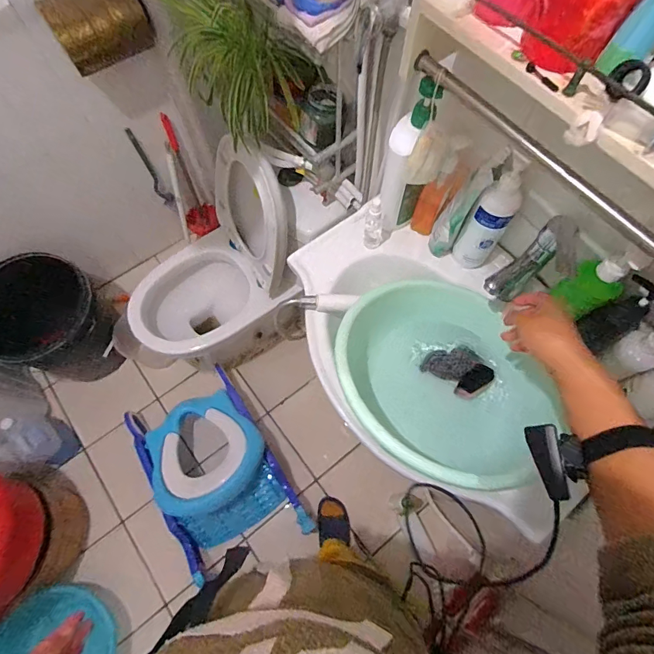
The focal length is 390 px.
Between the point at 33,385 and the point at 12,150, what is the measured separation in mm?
799

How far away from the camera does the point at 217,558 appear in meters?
1.278

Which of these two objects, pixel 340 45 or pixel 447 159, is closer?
pixel 447 159

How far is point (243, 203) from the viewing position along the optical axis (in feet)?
4.051

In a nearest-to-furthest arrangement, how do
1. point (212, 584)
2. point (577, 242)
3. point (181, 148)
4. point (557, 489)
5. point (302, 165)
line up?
point (557, 489) < point (577, 242) < point (302, 165) < point (212, 584) < point (181, 148)

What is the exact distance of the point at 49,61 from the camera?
3.495 feet

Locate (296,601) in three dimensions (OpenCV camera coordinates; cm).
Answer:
(-3.5, 32.0, 45.3)

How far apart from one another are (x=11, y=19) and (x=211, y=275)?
2.662 ft

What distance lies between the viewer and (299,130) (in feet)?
2.867

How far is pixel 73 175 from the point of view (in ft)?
4.354

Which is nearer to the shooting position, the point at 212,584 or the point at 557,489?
the point at 557,489

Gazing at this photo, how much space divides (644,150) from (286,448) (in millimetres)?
1370

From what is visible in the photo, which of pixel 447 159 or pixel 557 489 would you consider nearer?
pixel 557 489

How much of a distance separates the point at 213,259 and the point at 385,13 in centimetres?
93.3

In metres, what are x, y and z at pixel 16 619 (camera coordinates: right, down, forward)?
(-0.901, 0.847, 1.128)

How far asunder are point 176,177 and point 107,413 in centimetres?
95.2

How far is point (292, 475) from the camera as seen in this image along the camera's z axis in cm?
144.4

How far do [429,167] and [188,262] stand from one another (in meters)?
0.934

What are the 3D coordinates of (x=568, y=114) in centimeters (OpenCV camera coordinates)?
(23.3, -20.5, 37.5)

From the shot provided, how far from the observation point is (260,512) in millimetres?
1361

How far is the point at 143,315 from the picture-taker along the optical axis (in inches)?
49.63

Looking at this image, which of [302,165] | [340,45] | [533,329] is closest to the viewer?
[533,329]

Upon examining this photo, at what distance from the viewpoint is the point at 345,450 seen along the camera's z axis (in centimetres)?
147.4
